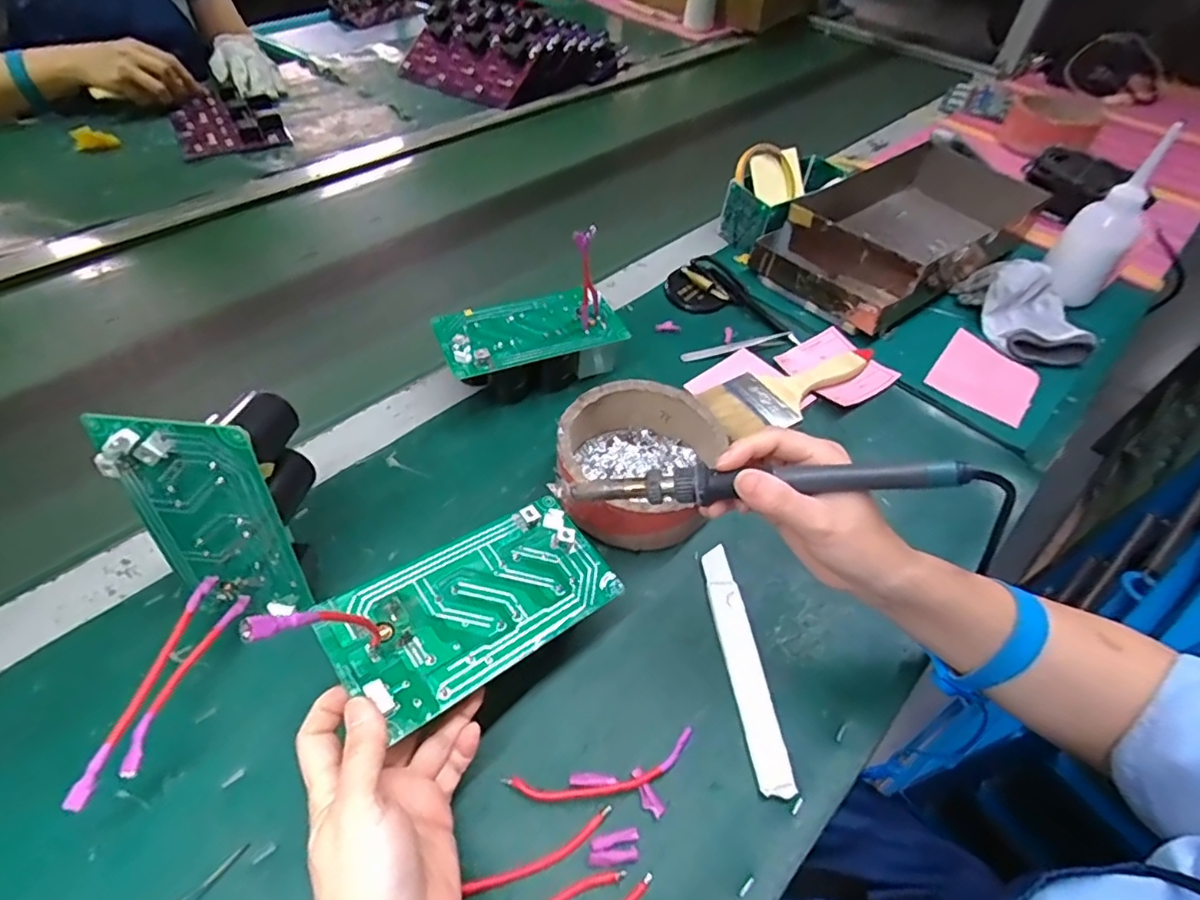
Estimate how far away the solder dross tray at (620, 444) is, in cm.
44.0
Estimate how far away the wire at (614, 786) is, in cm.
32.2
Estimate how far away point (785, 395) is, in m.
0.508
